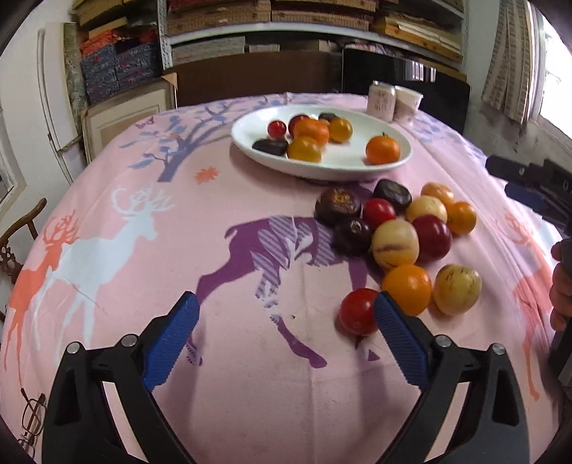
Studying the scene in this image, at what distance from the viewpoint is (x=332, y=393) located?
0.103 metres

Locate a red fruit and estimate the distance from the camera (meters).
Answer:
(358, 311), 0.118 meters

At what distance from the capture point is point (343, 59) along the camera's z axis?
84.8 cm

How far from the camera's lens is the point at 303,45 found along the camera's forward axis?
3.012ft

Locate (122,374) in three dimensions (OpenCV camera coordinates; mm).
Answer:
(-51, 45, 46)

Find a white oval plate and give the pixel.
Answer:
(346, 163)

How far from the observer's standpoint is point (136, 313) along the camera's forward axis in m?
0.131

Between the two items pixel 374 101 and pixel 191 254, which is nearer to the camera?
pixel 191 254

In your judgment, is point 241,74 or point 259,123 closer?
point 259,123

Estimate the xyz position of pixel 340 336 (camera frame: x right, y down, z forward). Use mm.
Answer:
(35, 67, 129)

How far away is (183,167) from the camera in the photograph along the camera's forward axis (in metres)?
0.276

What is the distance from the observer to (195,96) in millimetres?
933

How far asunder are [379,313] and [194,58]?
131.1cm

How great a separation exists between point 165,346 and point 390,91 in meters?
0.539

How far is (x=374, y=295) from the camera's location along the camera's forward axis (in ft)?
0.404

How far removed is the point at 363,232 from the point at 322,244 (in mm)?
37

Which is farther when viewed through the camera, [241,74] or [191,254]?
[241,74]

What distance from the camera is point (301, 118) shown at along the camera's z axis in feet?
0.971

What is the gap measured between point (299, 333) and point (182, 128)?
0.436m

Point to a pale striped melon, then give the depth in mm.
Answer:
(395,242), 144 mm
